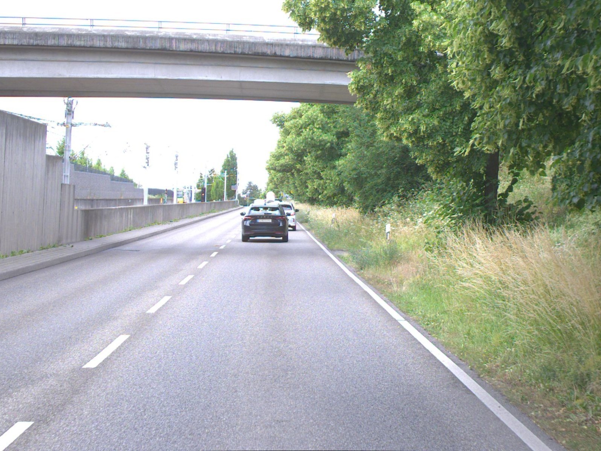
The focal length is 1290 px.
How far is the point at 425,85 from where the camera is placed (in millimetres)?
22920

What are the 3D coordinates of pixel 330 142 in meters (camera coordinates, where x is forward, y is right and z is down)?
(66.39, 1.54, -4.27)

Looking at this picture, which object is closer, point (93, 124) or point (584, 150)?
point (584, 150)

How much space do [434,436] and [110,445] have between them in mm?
2164

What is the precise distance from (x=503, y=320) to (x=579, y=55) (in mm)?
5159

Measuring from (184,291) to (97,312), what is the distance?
4.29 meters

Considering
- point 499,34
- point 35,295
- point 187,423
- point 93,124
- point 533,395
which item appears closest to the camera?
point 187,423

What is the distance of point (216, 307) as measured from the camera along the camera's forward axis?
18995 mm

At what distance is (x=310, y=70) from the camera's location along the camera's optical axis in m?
37.8

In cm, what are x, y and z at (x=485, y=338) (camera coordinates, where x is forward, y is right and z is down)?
(1416, 204, 123)

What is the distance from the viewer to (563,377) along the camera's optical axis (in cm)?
1104

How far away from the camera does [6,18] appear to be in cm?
3807

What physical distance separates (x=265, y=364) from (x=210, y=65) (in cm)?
2615

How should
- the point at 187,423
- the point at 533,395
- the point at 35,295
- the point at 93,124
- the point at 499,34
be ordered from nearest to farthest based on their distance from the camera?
the point at 187,423
the point at 533,395
the point at 499,34
the point at 35,295
the point at 93,124

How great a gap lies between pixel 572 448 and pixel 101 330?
853 centimetres

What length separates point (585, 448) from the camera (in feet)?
27.0

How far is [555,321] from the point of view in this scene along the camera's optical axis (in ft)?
38.8

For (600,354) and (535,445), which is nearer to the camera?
(535,445)

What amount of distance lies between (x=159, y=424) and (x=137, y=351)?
440 cm

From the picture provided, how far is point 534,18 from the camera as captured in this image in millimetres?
10694

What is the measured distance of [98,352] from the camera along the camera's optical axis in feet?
44.0

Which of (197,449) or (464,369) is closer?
(197,449)

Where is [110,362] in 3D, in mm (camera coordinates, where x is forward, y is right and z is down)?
(12490, -1839, 1318)
